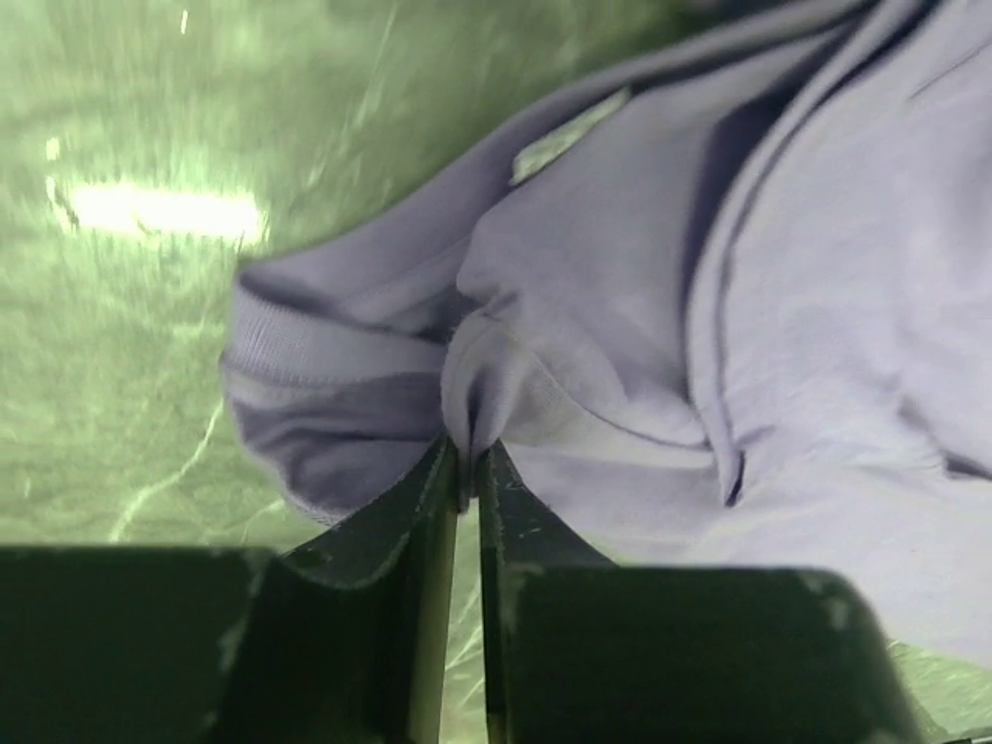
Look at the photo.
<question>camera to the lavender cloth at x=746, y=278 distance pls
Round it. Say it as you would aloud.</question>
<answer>Sixteen centimetres</answer>
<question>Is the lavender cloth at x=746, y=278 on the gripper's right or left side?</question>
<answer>Right</answer>
